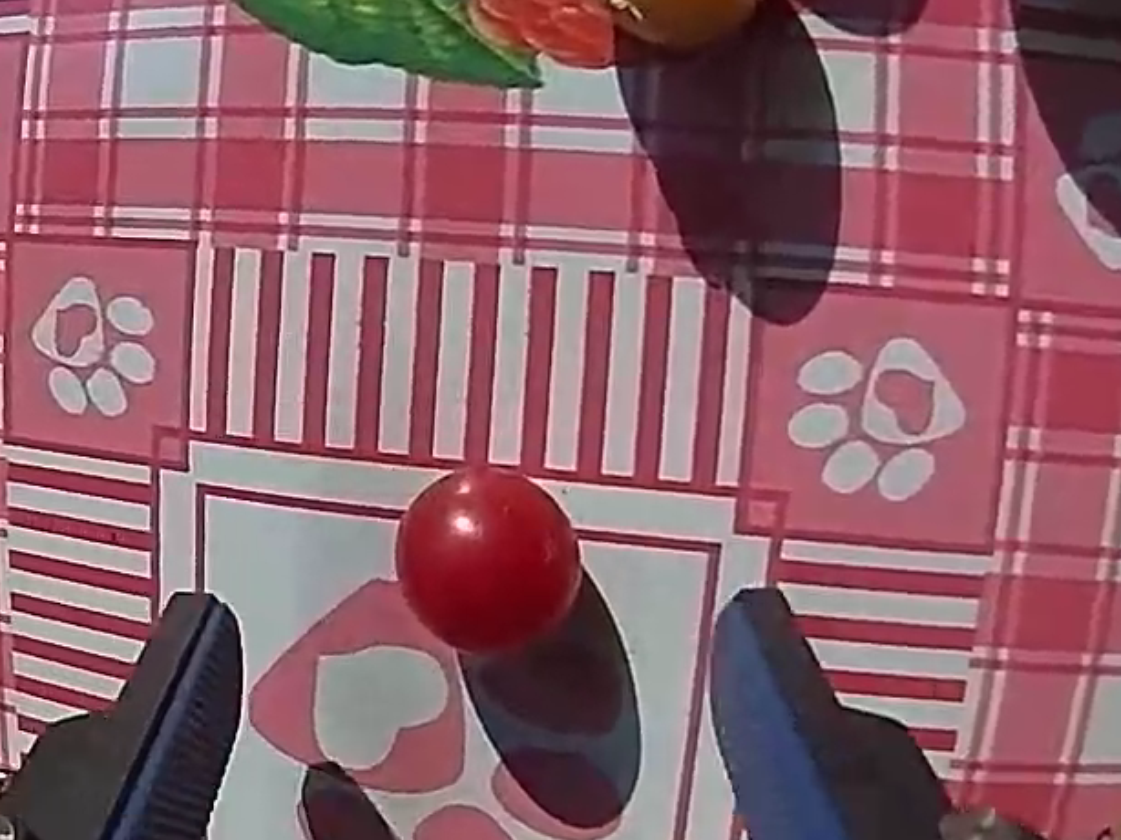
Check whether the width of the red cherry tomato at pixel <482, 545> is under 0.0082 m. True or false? False
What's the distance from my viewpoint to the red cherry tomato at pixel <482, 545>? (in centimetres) Around 11 cm.
